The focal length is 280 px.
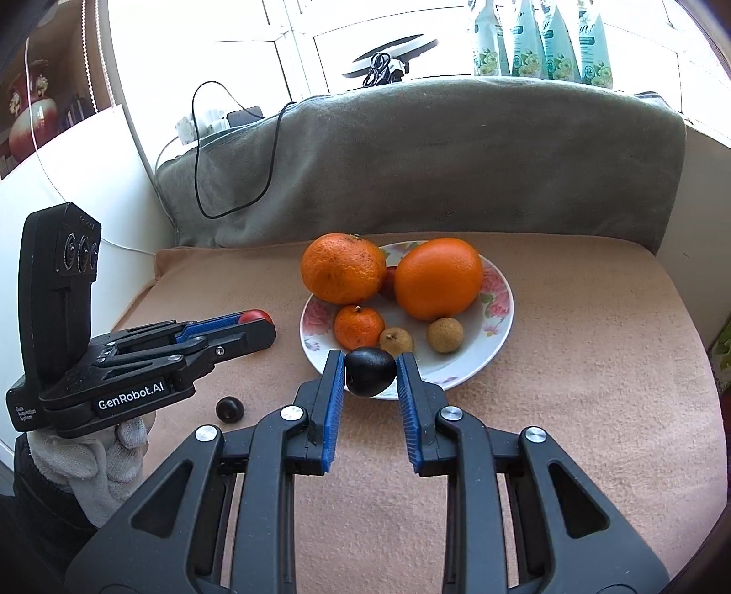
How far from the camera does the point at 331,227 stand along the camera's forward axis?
1.141 ft

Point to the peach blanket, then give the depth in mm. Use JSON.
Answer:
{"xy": [570, 389], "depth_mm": 155}

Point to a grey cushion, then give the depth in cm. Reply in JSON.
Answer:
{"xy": [434, 168], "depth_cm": 26.6}

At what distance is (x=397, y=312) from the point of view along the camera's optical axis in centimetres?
25.2

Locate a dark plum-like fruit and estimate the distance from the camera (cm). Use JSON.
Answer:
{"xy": [369, 371], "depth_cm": 11.4}

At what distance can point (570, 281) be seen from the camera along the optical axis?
0.739 feet

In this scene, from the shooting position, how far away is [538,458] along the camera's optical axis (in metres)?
0.05

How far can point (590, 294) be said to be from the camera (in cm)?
20.7

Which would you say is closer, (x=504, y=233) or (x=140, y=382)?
(x=140, y=382)

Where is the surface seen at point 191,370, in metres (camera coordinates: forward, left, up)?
(0.106, 0.079, -0.037)

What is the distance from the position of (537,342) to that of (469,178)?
0.17 m

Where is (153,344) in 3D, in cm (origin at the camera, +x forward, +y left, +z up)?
(14.6, 14.3, -3.8)

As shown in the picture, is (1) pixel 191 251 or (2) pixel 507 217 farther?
(1) pixel 191 251

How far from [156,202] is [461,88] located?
57.8cm

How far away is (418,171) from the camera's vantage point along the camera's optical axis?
0.27 m

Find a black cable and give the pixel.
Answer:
(197,158)

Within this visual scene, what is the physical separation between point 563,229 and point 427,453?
311 millimetres

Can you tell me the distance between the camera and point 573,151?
200mm

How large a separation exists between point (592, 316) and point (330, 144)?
1.017ft

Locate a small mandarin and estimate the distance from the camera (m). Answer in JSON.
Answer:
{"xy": [359, 326], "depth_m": 0.214}

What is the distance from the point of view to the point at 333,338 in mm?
233

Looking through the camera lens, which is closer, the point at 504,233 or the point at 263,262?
the point at 504,233
